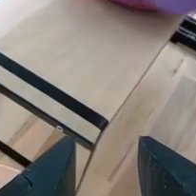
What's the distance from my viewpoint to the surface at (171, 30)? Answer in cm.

Around 40.6 cm

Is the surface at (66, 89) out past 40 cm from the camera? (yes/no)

No

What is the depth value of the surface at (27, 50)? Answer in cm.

Around 32.4 cm

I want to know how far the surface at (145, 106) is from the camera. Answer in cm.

Around 51.0 cm

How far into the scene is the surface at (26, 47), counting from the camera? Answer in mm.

Around 326 mm

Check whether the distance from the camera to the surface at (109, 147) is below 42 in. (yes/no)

Yes

